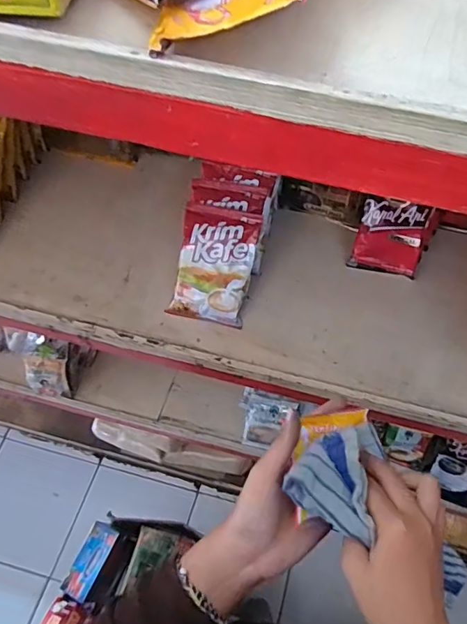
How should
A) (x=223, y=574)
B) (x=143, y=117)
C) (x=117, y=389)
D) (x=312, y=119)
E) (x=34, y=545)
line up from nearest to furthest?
1. (x=312, y=119)
2. (x=143, y=117)
3. (x=223, y=574)
4. (x=117, y=389)
5. (x=34, y=545)

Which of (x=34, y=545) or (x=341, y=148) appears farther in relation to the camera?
(x=34, y=545)

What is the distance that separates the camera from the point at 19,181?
78.6cm

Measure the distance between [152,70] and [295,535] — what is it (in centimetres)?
34.1

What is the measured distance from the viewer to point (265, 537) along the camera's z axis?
37.0cm

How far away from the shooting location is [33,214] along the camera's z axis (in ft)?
2.54

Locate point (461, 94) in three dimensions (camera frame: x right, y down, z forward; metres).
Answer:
(0.133, -0.126, 0.272)

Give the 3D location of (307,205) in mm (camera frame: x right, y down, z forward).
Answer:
(112, -157, 715)

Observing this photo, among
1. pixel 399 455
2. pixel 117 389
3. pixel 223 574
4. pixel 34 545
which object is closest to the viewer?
pixel 223 574

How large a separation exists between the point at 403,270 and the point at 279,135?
431 millimetres

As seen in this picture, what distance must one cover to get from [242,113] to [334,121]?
0.06 m

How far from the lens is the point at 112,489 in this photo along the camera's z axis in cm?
144.8

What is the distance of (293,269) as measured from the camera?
699mm

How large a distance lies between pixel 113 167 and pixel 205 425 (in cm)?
52.7

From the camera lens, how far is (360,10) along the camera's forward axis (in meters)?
0.31

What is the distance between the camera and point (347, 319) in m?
0.65

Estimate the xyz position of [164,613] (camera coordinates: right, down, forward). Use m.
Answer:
(-0.049, 0.224, 0.370)

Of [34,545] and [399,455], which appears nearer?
[399,455]

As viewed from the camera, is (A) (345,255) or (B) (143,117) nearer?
(B) (143,117)

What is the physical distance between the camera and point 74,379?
40.69 inches

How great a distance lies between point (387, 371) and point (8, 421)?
1292 millimetres

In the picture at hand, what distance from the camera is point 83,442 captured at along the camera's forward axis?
1494 millimetres

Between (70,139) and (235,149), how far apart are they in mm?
611
